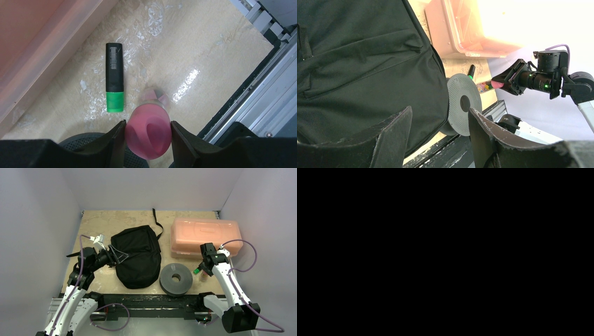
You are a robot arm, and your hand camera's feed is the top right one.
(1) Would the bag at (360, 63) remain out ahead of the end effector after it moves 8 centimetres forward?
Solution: Yes.
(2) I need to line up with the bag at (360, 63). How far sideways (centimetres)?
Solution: left by 14.5
